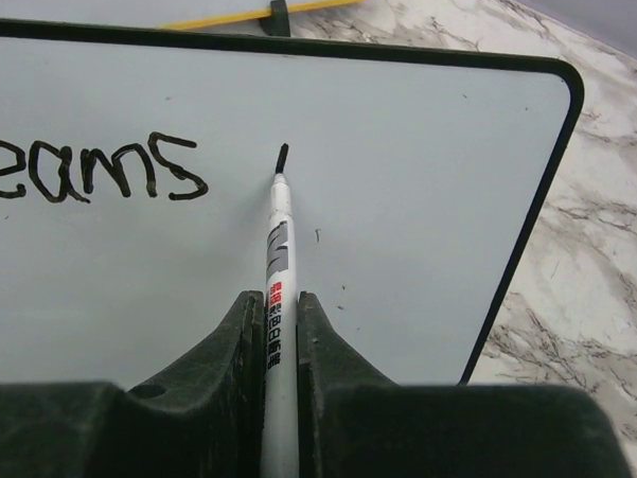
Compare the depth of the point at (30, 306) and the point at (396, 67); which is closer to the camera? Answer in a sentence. The point at (396, 67) is closer to the camera.
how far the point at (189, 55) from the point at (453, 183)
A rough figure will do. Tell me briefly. Straight line: 5 in.
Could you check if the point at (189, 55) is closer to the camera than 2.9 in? No
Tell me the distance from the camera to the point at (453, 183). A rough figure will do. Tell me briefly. Approximately 8 in.
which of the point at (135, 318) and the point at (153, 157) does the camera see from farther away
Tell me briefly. Probably the point at (135, 318).
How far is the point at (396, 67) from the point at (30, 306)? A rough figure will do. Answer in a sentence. They're about 8 in apart.
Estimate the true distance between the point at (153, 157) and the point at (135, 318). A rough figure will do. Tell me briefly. Approximately 4 in.
